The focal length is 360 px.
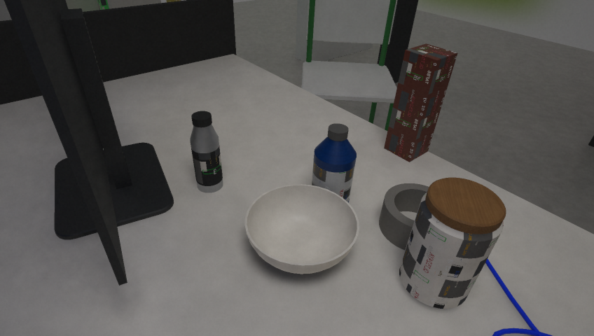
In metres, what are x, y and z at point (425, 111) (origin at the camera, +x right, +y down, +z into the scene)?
(0.235, -0.103, 0.658)

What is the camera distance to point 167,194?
1.957 ft

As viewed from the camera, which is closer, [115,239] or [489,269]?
[115,239]

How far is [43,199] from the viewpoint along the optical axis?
589 mm

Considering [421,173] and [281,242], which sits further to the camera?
[421,173]

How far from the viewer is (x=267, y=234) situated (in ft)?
1.74

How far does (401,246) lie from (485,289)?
0.389ft

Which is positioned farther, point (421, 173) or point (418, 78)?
point (421, 173)

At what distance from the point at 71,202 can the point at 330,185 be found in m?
0.41

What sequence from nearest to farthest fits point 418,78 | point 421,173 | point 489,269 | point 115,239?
point 115,239
point 489,269
point 418,78
point 421,173

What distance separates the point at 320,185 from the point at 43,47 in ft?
1.29

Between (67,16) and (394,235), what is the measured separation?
529 mm

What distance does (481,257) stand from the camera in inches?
15.64

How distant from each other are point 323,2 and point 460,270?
1.59m

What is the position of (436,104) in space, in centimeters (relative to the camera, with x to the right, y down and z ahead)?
(26.0, -11.9, 67.3)

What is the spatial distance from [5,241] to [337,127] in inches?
19.86

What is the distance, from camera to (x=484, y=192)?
0.41m

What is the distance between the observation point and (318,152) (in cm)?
54.6

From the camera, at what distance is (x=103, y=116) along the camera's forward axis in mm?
528

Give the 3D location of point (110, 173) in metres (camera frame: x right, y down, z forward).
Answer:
(-0.329, 0.010, 0.634)

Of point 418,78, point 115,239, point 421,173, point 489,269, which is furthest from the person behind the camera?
point 421,173

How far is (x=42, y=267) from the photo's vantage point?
48.2cm

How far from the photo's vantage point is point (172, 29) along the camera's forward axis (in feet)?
3.38
